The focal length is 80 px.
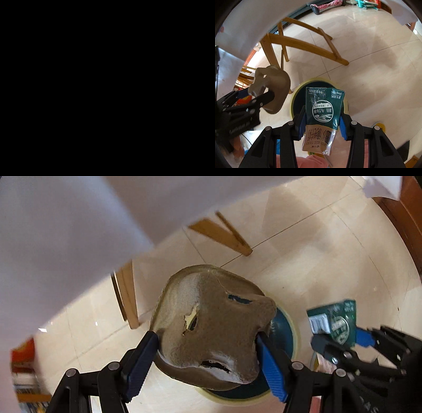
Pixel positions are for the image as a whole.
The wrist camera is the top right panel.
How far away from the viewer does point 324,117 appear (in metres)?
0.10

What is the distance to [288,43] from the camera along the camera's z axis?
24.7 centimetres

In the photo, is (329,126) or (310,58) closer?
(329,126)

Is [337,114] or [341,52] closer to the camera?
[337,114]

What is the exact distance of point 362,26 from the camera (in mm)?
571

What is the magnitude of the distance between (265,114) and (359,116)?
37.95 inches

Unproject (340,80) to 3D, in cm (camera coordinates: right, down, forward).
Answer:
(12.8, -5.6, 53.0)

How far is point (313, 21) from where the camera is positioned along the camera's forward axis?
88.7cm

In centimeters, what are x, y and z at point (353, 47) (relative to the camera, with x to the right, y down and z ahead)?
(26.3, -33.6, 55.1)

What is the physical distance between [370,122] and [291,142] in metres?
0.50

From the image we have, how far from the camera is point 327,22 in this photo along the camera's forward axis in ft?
2.48

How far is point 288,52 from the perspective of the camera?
828 millimetres

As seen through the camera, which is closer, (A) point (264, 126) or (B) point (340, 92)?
(B) point (340, 92)

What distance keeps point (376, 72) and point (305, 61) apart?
58.7 cm

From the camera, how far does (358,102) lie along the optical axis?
0.45m

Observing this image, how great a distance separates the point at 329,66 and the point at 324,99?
0.52m

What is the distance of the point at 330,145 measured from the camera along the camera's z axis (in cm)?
9.0
